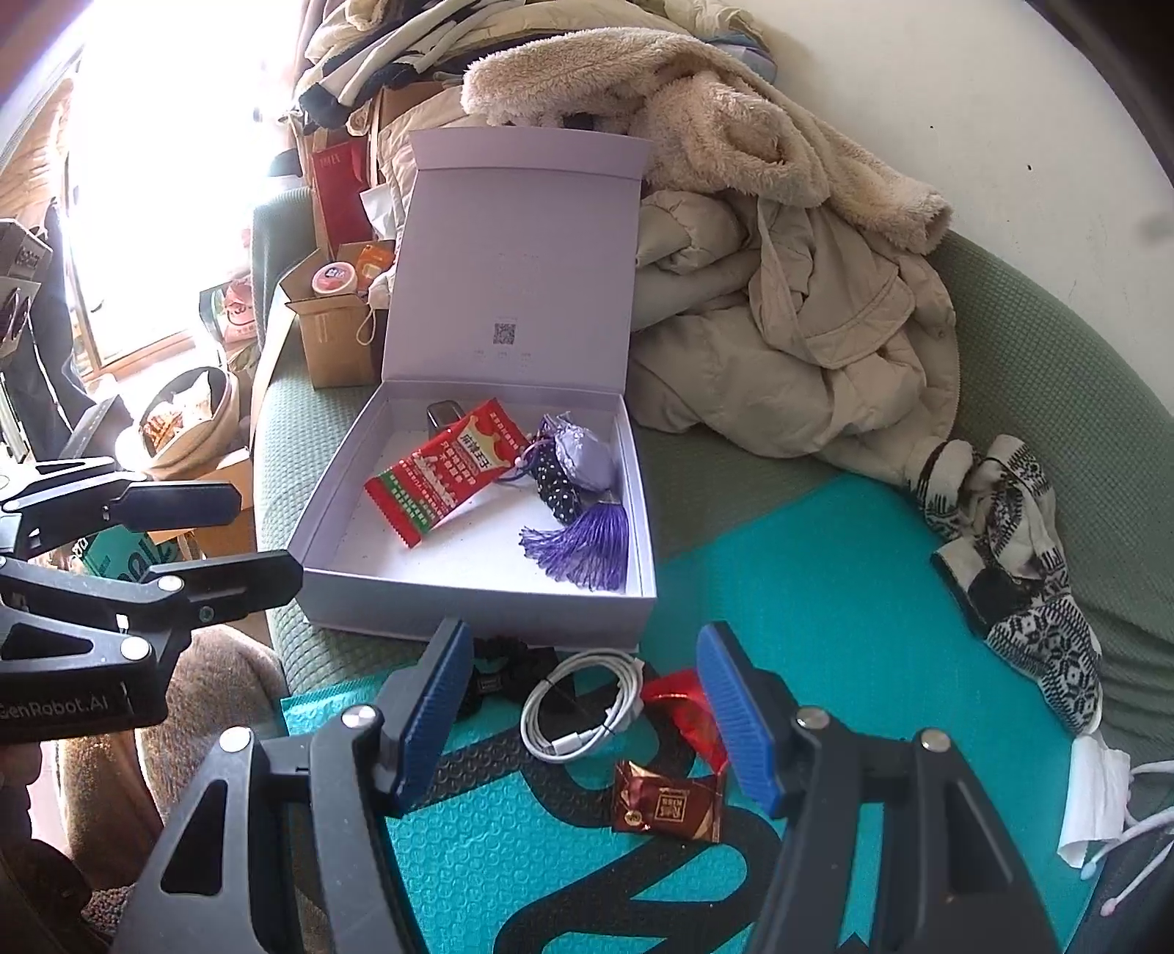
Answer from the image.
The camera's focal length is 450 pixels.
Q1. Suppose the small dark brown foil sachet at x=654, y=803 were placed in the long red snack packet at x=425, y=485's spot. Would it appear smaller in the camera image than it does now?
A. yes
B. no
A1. A. yes

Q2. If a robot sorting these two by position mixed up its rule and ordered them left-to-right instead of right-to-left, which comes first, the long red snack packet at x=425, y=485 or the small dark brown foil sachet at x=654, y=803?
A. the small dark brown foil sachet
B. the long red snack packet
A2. B. the long red snack packet

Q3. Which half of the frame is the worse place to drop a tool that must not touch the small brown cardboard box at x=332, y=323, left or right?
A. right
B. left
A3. B. left

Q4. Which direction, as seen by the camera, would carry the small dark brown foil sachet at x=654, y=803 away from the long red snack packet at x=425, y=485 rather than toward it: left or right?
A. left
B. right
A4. B. right

